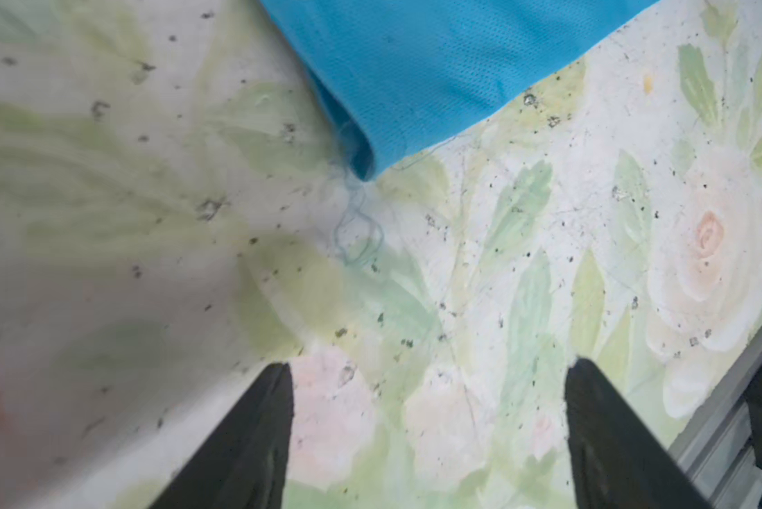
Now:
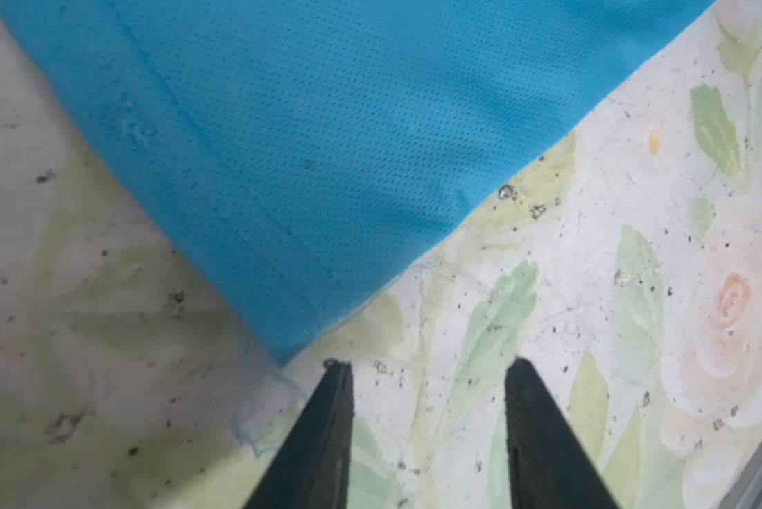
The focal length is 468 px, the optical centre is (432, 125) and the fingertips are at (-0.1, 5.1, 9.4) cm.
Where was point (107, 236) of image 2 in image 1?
[246, 69]
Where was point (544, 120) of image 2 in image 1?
[564, 40]
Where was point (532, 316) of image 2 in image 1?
[546, 207]
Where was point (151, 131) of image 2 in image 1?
out of view
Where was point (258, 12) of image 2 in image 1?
out of view
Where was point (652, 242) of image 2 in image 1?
[643, 168]
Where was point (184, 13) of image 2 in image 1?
out of view
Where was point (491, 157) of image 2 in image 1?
[523, 60]
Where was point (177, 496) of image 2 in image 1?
[281, 284]
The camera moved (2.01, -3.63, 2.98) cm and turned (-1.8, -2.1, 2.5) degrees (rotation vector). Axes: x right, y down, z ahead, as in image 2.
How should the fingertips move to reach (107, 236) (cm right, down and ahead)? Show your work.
In image 1: (246, 69)
Lens distortion: small
Corrected for the turn = (246, 69) rotated by (1.8, 2.1, -2.5) degrees = (262, 63)
Disparity in y = 63 − 236 = -173 px
Pixels from centre = 63 − 125 = -62 px
Depth = (focal length × move down − pixels from centre × move ahead) / disparity = (468 × (-3.63) − (-62) × 2.98) / (-173) = (-1698.84 − (-184.76)) / (-173) = -1514.08 / (-173) = 8.8 cm
Right of the camera = (x − centre x) × depth / focal length = (107 − 432) × 8.8 / 468 = -6.1 cm
Down from the camera = (y − centre y) × depth / focal length = (236 − 125) × 8.8 / 468 = 2.1 cm
From the fingertips = (right, down, depth) − fingertips = (-6.1, 2.1, 8.8) − (-0.1, 5.1, 9.4) = (-6.0, -3.0, -0.6) cm
Between the fingers? no
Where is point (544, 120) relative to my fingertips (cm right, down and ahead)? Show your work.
In image 1: (564, 40)
Lens distortion: small
Corrected for the turn = (564, 40) rotated by (1.8, 2.1, -2.5) degrees = (579, 18)
Disparity in y = 18 − 120 = -102 px
Pixels from centre = 18 − 125 = -107 px
Depth = (focal length × move down − pixels from centre × move ahead) / disparity = (468 × (-3.63) − (-107) × 2.98) / (-102) = (-1698.84 − (-318.86)) / (-102) = -1379.98 / (-102) = 13.5 cm
Right of the camera = (x − centre x) × depth / focal length = (544 − 432) × 13.5 / 468 = 3.2 cm
Down from the camera = (y − centre y) × depth / focal length = (120 − 125) × 13.5 / 468 = -0.1 cm
From the fingertips = (right, down, depth) − fingertips = (3.2, -0.1, 13.5) − (-0.1, 5.1, 9.4) = (3.3, -5.2, 4.1) cm
Between the fingers? no
